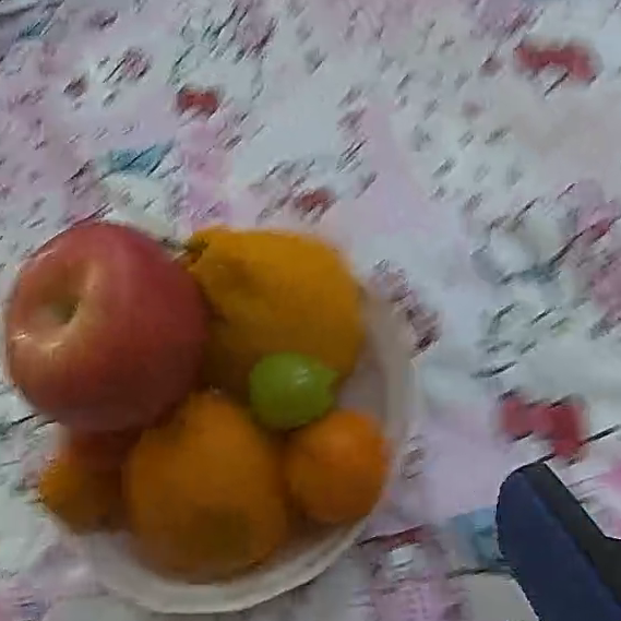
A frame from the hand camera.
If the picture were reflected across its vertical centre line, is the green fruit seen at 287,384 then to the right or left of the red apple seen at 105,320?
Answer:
left
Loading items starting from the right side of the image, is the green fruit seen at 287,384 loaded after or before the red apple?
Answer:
before
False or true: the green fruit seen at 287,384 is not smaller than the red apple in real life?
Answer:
false
